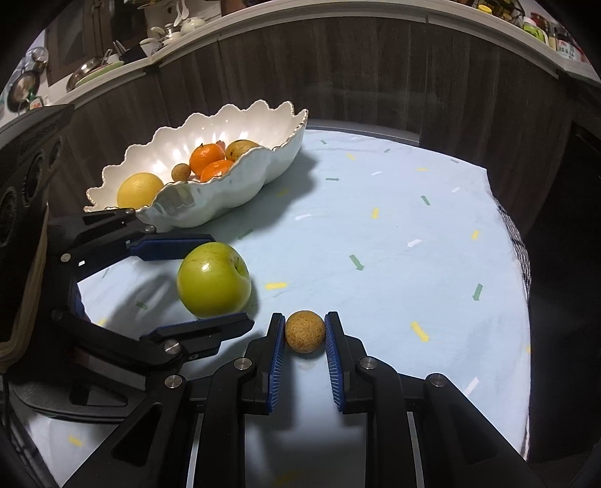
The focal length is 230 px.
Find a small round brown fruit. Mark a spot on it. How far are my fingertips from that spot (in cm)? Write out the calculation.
Where the fingertips would meet: at (305, 322), depth ≈ 12.9 cm
Small round brown fruit: at (305, 329), depth ≈ 10.7 cm
Forward = object depth − fingertip depth = 10.7 − 12.9 = -2.2 cm
Right of the fingertips ≈ 0.0 cm
Down from the fingertips ≈ -0.3 cm
Straight-line distance = √(forward² + right² + down²) = √((-2.2)² + 0.0² + (-0.3)²) = 2.2 cm
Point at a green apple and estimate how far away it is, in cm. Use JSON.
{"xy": [213, 280], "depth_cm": 11.6}
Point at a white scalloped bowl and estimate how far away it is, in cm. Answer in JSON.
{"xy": [184, 204], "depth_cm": 15.0}
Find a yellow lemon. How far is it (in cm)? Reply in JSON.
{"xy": [138, 190], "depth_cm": 18.1}
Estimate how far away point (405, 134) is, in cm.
49.0
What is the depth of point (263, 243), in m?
0.19
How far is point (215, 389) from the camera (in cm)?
6.3
